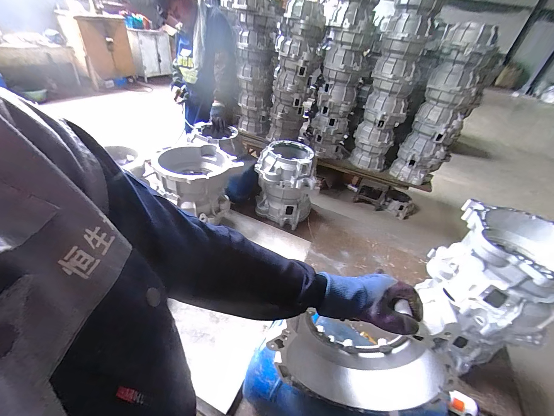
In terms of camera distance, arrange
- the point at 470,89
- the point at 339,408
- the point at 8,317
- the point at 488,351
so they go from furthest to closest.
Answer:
the point at 470,89 > the point at 488,351 > the point at 339,408 > the point at 8,317

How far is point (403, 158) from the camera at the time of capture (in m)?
2.008

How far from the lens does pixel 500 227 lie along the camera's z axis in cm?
81.9

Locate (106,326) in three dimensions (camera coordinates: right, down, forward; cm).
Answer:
(-11.9, 8.2, 17.0)

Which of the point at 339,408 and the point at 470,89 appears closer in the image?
the point at 339,408

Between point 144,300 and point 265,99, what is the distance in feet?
7.634

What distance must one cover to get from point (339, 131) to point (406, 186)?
733 mm

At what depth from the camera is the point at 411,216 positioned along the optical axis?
2.408m

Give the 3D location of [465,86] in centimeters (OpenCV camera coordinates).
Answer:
(119.2, -77.1, 154.5)

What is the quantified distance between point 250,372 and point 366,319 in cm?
40.3

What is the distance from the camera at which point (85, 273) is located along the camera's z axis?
165 millimetres

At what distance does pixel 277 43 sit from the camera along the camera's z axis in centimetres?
197.3

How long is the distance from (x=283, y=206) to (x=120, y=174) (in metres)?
1.164

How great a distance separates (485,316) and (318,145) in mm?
1751

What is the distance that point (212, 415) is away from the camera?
69.2cm

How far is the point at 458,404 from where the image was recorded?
74.7 cm

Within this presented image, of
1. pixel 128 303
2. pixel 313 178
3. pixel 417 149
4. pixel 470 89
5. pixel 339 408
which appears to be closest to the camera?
pixel 128 303

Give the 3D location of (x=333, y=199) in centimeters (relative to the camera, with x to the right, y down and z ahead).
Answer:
(56.9, -8.8, 247.0)

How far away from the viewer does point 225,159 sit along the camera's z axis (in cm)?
114.3

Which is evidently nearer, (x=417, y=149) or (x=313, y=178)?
(x=313, y=178)

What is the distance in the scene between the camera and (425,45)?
155.4 centimetres

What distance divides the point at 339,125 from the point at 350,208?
789 millimetres

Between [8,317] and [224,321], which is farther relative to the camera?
[224,321]
